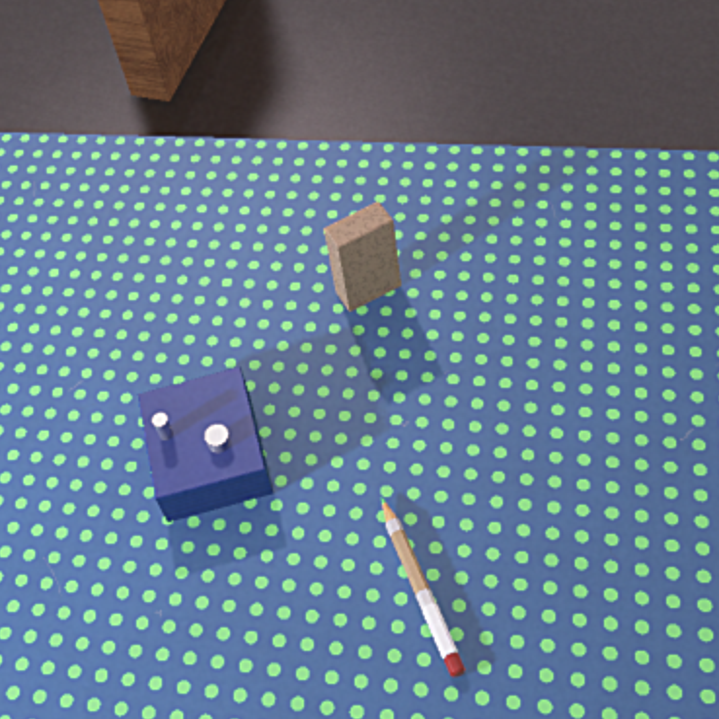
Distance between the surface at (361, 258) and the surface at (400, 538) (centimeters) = 15.1
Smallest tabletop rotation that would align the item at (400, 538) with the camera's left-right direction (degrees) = 69
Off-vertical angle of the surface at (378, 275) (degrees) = 0
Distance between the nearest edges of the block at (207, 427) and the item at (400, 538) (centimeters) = 5.6
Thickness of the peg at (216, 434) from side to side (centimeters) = 1.2
